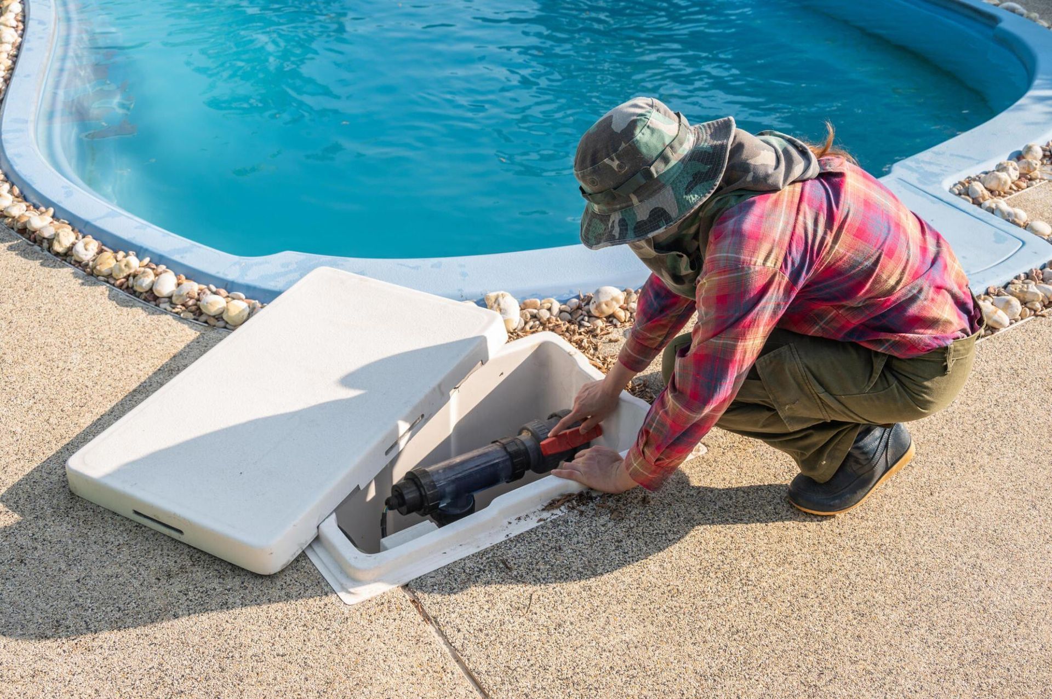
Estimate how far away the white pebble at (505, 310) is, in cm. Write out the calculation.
Edges: (489, 292), (520, 328)
Physical span ≈ 16.6 cm
Span in pixels = sqrt((520 - 489)^2 + (328 - 292)^2) = 48 px
Focal length ≈ 840 px
Depth = focal length * physical span / span in pixels = 840 * 16.6 / 48 = 290.5 cm
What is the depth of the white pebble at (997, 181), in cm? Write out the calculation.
Edges: (980, 180), (1011, 183)
Physical span ≈ 13.9 cm
Span in pixels = sqrt((1011 - 980)^2 + (183 - 180)^2) = 31 px
Depth = focal length * physical span / span in pixels = 840 * 13.9 / 31 = 376.6 cm
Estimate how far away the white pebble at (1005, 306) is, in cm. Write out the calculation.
Edges: (993, 296), (1019, 319)
Physical span ≈ 12.2 cm
Span in pixels = sqrt((1019 - 993)^2 + (319 - 296)^2) = 35 px
Depth = focal length * physical span / span in pixels = 840 * 12.2 / 35 = 292.8 cm
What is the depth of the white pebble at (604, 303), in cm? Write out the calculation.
Edges: (590, 302), (624, 302)
Physical span ≈ 12.1 cm
Span in pixels = 624 - 590 = 34 px
Depth = focal length * physical span / span in pixels = 840 * 12.1 / 34 = 298.9 cm
